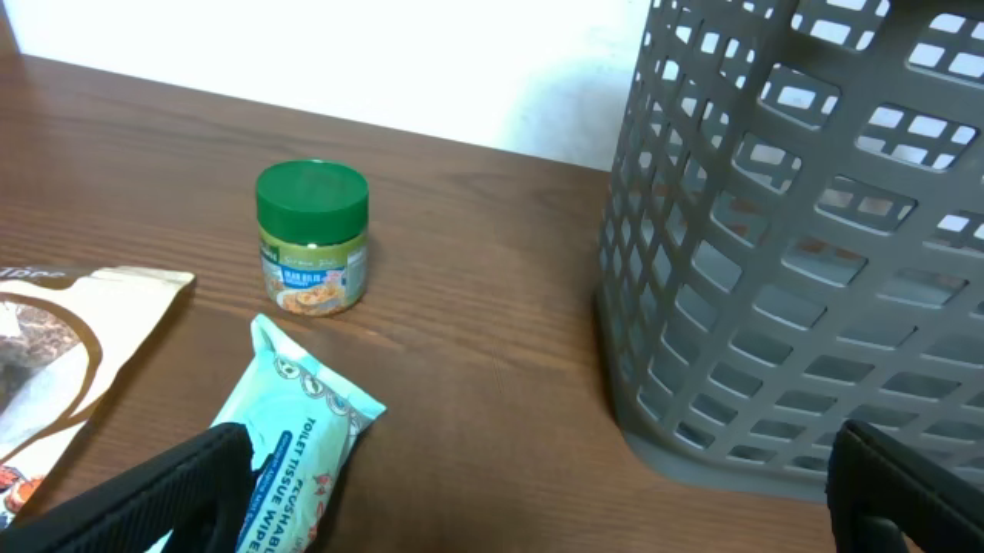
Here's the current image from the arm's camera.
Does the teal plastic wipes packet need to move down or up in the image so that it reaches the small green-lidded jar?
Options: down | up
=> up
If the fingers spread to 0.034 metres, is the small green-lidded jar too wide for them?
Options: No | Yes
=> Yes
